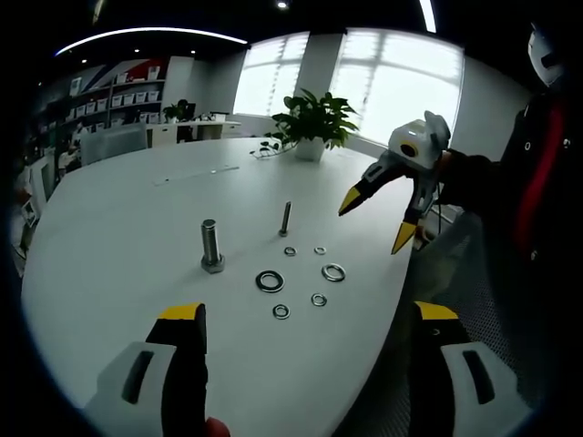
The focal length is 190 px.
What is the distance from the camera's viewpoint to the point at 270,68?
2.740 meters

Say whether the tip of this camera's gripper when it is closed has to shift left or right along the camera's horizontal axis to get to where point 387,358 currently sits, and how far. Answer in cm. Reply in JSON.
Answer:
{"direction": "right", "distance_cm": 9.5}

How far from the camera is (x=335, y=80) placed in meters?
2.188

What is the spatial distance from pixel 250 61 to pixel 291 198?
431.5cm

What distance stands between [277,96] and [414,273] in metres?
3.518

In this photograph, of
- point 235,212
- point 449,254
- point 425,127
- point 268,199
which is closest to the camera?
point 425,127

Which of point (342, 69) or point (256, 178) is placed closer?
point (256, 178)

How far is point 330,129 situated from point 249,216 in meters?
0.675

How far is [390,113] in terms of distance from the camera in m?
1.953

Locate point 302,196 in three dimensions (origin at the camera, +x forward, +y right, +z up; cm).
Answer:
(50.8, 0.2, 7.0)

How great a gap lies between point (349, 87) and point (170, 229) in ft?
9.091

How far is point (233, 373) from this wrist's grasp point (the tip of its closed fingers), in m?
0.103

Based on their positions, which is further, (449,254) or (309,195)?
(309,195)

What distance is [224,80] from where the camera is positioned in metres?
3.441

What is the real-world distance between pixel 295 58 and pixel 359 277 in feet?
11.754

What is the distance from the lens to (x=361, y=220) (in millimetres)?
452

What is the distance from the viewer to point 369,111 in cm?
210.4

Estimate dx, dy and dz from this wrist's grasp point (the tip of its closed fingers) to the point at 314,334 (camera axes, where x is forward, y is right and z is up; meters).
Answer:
(0.069, 0.010, -0.063)

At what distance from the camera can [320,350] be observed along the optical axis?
0.551 ft

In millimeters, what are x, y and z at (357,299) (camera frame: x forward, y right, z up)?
(240, 75, -104)

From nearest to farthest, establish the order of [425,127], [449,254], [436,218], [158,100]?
[425,127] → [449,254] → [436,218] → [158,100]

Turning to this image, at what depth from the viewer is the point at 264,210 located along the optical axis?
1.299 feet

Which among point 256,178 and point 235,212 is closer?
point 235,212

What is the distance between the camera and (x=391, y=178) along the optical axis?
271mm

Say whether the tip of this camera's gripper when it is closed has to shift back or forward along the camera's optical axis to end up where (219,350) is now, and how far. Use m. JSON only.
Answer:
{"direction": "forward", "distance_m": 0.029}

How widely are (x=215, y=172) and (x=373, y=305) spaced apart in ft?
1.819

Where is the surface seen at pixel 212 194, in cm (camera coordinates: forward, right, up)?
(41.6, -21.1, 6.7)
